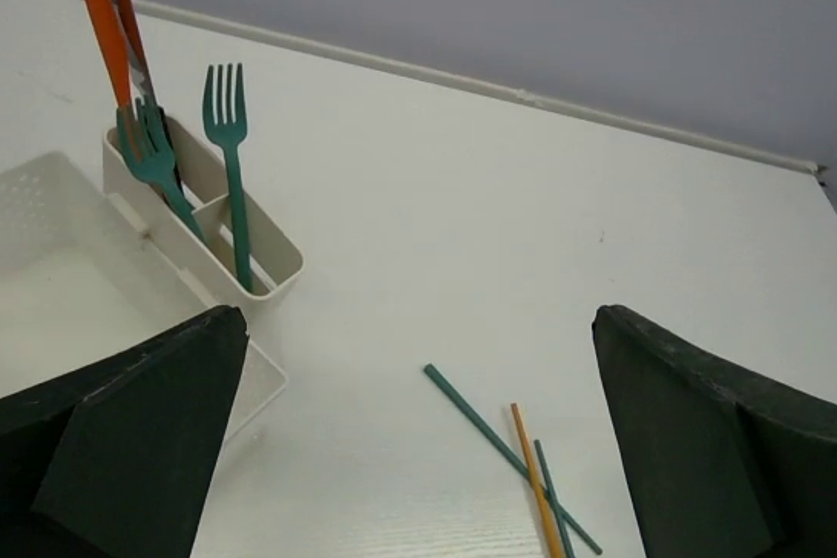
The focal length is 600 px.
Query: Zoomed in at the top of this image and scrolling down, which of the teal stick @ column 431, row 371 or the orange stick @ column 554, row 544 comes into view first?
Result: the teal stick
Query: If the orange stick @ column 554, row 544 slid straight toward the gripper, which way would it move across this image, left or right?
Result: left
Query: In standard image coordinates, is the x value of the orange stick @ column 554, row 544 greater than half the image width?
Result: yes
